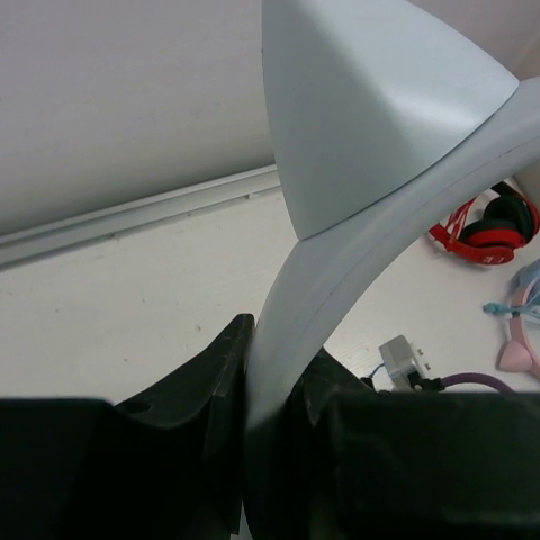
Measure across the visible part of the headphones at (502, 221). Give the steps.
True size ≈ 14.1 cm
Opposite edges: (457, 254), (530, 202)
Size in pixels = √((530 - 457)² + (254 - 202)²) = 90 px
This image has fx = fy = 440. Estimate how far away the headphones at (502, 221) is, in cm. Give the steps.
Depth = focal length × true size / size in pixels = 440 × 14.1 / 90 = 68.9 cm
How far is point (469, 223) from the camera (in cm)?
72.4
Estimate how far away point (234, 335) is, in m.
0.121
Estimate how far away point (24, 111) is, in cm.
46.0
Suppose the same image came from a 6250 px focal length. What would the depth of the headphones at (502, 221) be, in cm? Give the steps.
Depth = focal length × true size / size in pixels = 6250 × 14.1 / 90 = 979.2 cm
